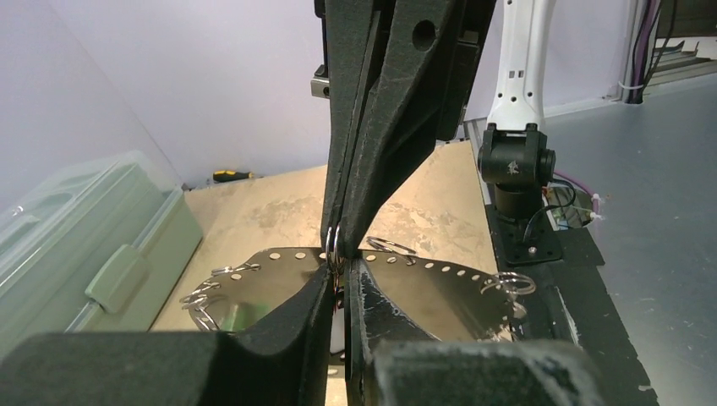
Q1. Assess if the spot at (128, 292) is at a larger distance from the camera than the spot at (630, 338). Yes or no?
A1. Yes.

Q2. Estimate the distance between the camera and the spot at (307, 156).
A2. 34.5 inches.

Q3. depth of the spot at (2, 214)
A3. 22.0 inches.

